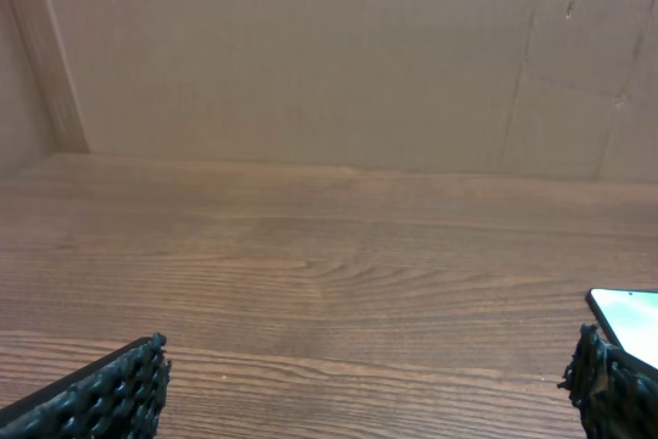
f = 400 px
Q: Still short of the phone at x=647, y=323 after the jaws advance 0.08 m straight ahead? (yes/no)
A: Yes.
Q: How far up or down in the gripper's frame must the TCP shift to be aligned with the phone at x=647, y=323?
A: Down: 0.149 m.
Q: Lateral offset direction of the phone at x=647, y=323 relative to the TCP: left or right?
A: Right.
